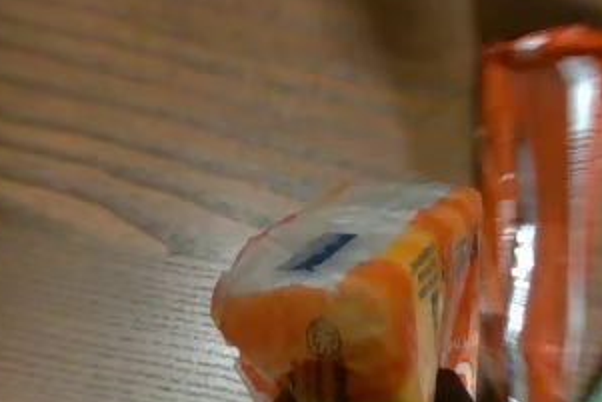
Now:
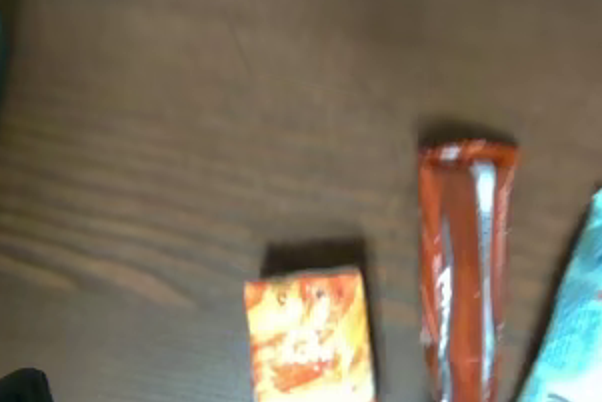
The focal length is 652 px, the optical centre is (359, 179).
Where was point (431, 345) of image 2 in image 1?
[493, 318]
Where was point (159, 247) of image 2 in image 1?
[108, 166]
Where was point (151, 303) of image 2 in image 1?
[102, 243]
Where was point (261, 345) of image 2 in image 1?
hidden
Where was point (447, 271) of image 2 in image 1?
[525, 226]
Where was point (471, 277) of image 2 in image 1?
[557, 232]
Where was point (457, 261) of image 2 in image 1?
[539, 213]
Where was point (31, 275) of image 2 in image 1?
out of view
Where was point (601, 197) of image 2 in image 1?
out of view
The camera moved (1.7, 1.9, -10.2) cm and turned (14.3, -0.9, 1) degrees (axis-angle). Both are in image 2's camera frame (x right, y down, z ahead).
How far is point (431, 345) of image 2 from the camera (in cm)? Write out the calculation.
In image 1: (493, 318)
Lens distortion: small
Without the rotation = (493, 318) rotated by (-14.3, 0.9, -1) degrees = (521, 500)
Parallax in y = 500 - 345 = 155 px
Pixels from centre = 500 - 179 = 321 px
Depth = (focal length * move down - pixels from centre * move ahead) / parallax = (652 * 1.9 - 321 * (-10.2)) / 155 = (1238.8 - (-3274.2)) / 155 = 4513 / 155 = 29.1 cm
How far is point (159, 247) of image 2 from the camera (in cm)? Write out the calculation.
In image 1: (108, 166)
Lens distortion: small
Without the rotation = (108, 166) rotated by (-14.3, 0.9, -1) degrees = (114, 335)
Parallax in y = 335 - 247 = 88 px
Pixels from centre = 335 - 179 = 156 px
Depth = (focal length * move down - pixels from centre * move ahead) / parallax = (652 * 1.9 - 156 * (-10.2)) / 88 = (1238.8 - (-1591.2)) / 88 = 2830 / 88 = 32.2 cm
